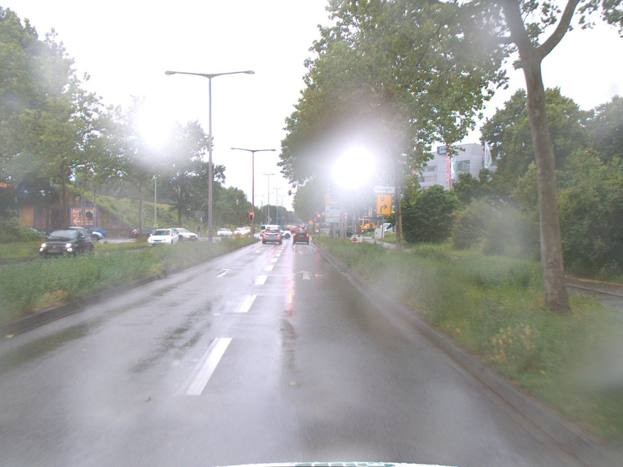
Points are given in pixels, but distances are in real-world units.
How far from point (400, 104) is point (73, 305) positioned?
44.0 feet

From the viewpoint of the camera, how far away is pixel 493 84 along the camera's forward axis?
13.4 meters

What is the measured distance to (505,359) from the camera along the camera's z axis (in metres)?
6.70

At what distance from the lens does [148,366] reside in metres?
7.07

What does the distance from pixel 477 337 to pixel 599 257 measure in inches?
602

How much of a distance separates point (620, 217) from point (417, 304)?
39.2 feet

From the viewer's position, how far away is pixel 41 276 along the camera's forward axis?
11.7m

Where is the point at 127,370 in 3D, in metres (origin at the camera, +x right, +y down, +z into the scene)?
(-1.98, 1.40, 6.77)

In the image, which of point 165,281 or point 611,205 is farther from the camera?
point 611,205

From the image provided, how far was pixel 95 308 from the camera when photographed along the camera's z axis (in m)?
12.6

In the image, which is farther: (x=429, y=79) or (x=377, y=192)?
(x=377, y=192)

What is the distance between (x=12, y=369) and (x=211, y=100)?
2929 centimetres

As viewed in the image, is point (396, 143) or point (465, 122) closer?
point (396, 143)

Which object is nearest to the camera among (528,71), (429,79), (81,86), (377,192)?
(528,71)

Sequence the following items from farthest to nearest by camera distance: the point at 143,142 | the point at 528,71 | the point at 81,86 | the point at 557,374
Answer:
the point at 143,142 → the point at 81,86 → the point at 528,71 → the point at 557,374

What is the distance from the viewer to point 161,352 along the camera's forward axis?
785cm

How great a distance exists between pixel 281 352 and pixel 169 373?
175 centimetres

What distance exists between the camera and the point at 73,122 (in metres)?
35.0

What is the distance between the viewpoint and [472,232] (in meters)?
42.1

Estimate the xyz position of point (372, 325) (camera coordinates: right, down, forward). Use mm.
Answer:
(2229, 3232, 23072)

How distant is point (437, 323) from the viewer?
31.4ft

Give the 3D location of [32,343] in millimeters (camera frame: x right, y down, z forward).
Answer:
(-4076, 1524, 9201)

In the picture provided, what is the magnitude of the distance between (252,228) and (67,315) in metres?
63.4
